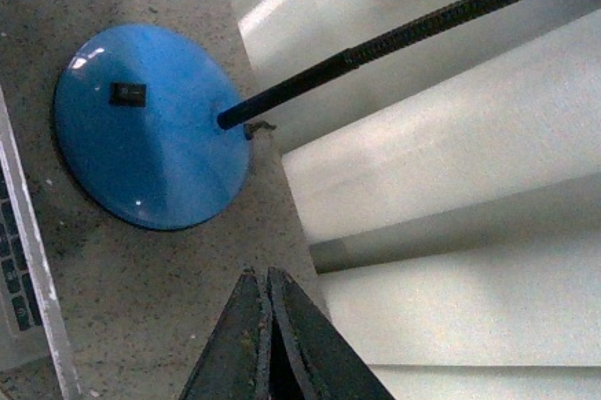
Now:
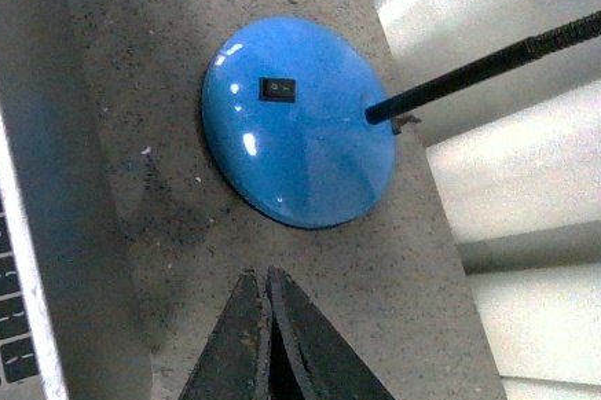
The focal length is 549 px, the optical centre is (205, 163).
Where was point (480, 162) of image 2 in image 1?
[327, 166]
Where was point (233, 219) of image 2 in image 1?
[85, 221]
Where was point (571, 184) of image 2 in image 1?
[398, 185]
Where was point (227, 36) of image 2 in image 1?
[84, 41]
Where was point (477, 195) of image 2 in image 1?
[325, 197]
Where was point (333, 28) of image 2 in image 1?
[194, 37]
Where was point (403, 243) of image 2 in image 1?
[258, 244]
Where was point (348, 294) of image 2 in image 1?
[203, 294]
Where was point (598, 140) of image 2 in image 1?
[417, 144]
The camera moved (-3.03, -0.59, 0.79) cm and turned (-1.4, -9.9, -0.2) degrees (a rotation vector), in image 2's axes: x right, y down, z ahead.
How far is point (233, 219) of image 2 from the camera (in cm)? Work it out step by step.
Match in image 1: (85, 221)
Lens distortion: small
Without the rotation = (85, 221) rotated by (1.4, 9.9, 0.2) degrees = (182, 206)
Shift in x = 182 − 233 = -51 px
Pixels from centre = 182 − 205 = -23 px
Depth = (focal length × move right − pixels from centre × move ahead) / shift = (549 × (-3.03) − (-23) × 0.79) / (-51) = (-1663.47 − (-18.17)) / (-51) = -1645.3 / (-51) = 32.3 cm
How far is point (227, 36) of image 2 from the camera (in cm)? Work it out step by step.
Match in image 1: (84, 41)
Lens distortion: small
Without the rotation = (84, 41) rotated by (1.4, 9.9, 0.2) degrees = (181, 29)
Shift in x = 181 − 227 = -46 px
Pixels from centre = 181 − 205 = -24 px
Depth = (focal length × move right − pixels from centre × move ahead) / shift = (549 × (-3.03) − (-24) × 0.79) / (-46) = (-1663.47 − (-18.96)) / (-46) = -1644.51 / (-46) = 35.8 cm
